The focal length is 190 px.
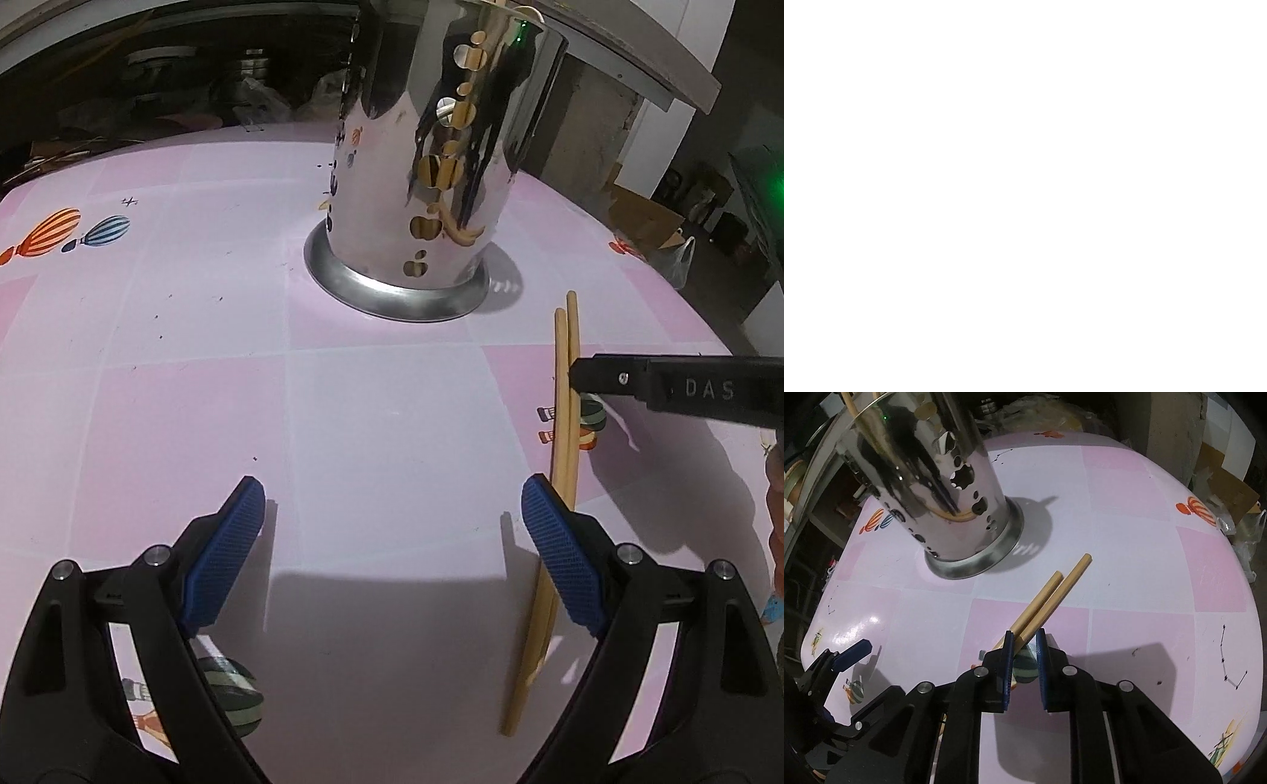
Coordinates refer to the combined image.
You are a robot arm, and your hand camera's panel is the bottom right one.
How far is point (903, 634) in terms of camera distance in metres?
0.161

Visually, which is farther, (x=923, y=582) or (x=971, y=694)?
(x=923, y=582)

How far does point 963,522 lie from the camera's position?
0.426 feet

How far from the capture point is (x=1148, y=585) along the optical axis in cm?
12.9

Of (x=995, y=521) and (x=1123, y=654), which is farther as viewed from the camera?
(x=995, y=521)

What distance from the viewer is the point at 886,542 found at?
0.785 ft

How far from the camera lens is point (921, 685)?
0.065 metres

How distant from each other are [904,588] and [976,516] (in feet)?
0.419

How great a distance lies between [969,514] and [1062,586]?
3.59 inches

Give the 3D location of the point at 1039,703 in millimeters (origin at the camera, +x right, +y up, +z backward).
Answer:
(11, -80, -114)

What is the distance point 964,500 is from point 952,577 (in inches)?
3.18

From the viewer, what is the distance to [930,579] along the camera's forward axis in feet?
0.593

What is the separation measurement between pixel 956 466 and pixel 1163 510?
21.2 centimetres

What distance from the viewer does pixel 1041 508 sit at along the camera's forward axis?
0.611ft

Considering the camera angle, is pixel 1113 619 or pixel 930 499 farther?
pixel 1113 619

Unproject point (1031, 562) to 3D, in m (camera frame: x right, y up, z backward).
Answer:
(0.007, 0.025, -0.162)

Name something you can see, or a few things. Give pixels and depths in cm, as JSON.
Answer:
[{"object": "holder", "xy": [953, 498], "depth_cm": 10.9}]

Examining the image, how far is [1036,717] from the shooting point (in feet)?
0.360
